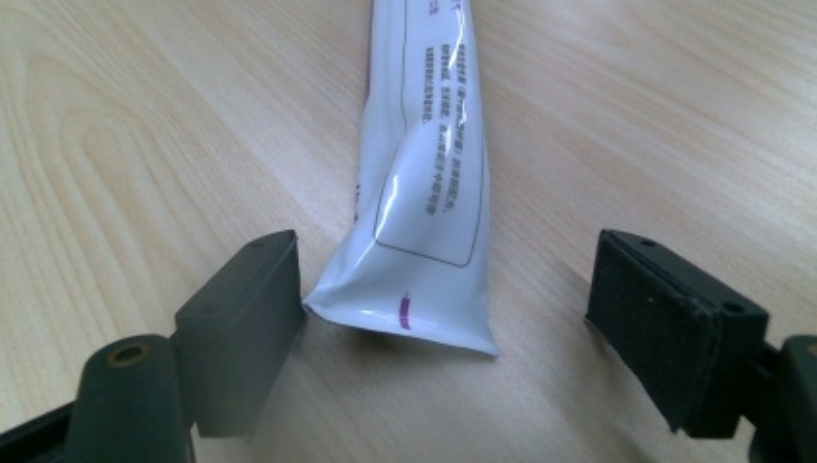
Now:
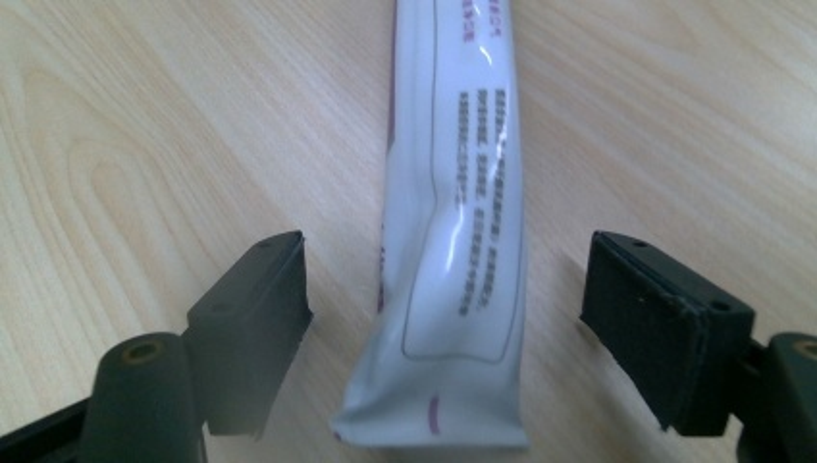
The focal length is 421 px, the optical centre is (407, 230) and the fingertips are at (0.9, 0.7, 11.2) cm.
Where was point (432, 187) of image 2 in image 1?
[402, 117]
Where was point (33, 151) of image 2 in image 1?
[28, 120]
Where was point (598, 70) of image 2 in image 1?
[548, 59]
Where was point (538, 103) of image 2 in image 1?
[498, 82]
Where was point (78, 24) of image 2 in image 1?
[86, 23]
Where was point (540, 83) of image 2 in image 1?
[498, 67]
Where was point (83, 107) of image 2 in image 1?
[83, 85]
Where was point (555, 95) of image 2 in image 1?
[512, 76]
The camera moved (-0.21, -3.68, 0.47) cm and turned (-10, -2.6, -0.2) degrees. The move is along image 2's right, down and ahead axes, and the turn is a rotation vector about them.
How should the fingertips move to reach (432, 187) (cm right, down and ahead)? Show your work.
In image 1: (402, 117)
Lens distortion: small
Corrected for the turn = (402, 117) rotated by (10, 2.6, 0.2) degrees = (422, 33)
Parallax in y = 33 - 187 = -154 px
Pixels from centre = 33 - 230 = -197 px
Depth = (focal length × move down - pixels from centre × move ahead) / parallax = (421 × (-3.68) - (-197) × 0.47) / (-154) = (-1549.28 - (-92.59)) / (-154) = -1456.69 / (-154) = 9.5 cm
Right of the camera = (x - centre x) × depth / focal length = (432 - 407) × 9.5 / 421 = 0.6 cm
Down from the camera = (y - centre y) × depth / focal length = (187 - 230) × 9.5 / 421 = -1.0 cm
Offset = (right, down, depth) - fingertips = (0.6, -1.0, 9.5) - (0.9, 0.7, 11.2) = (-0.3, -1.7, -1.7) cm
Is that point where the fingertips would close? no
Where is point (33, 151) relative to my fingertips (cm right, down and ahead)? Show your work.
In image 1: (28, 120)
Lens distortion: small
Corrected for the turn = (28, 120) rotated by (10, 2.6, 0.2) degrees = (40, 42)
Parallax in y = 42 - 151 = -109 px
Pixels from centre = 42 - 230 = -188 px
Depth = (focal length × move down - pixels from centre × move ahead) / parallax = (421 × (-3.68) - (-188) × 0.47) / (-109) = (-1549.28 - (-88.36)) / (-109) = -1460.92 / (-109) = 13.4 cm
Right of the camera ≈ -12.1 cm
Down from the camera ≈ -2.6 cm
Offset = (right, down, depth) - fingertips = (-12.1, -2.6, 13.4) - (0.9, 0.7, 11.2) = (-13.0, -3.3, 2.2) cm
Is that point where the fingertips would close? no
